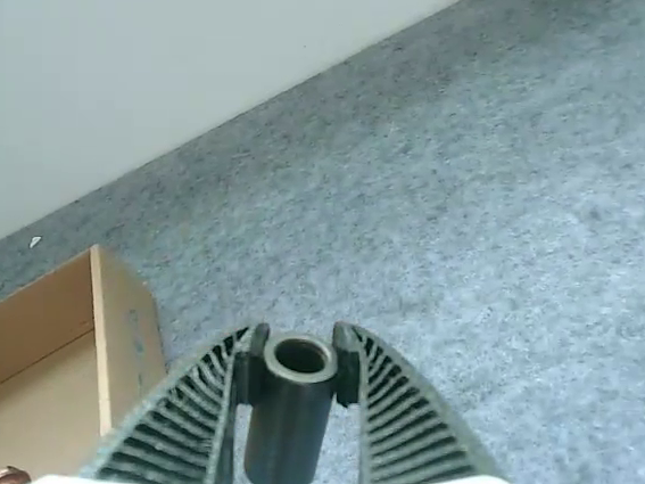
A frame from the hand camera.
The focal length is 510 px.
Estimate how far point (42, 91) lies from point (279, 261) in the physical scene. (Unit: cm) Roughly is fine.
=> about 23 centimetres
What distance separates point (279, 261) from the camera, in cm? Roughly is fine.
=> about 30 centimetres
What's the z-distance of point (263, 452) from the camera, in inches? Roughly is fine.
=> about 5 inches
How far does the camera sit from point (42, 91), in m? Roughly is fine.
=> about 0.38 metres
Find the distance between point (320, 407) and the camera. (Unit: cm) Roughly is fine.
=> about 11 centimetres
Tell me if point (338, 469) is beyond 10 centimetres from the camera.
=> yes
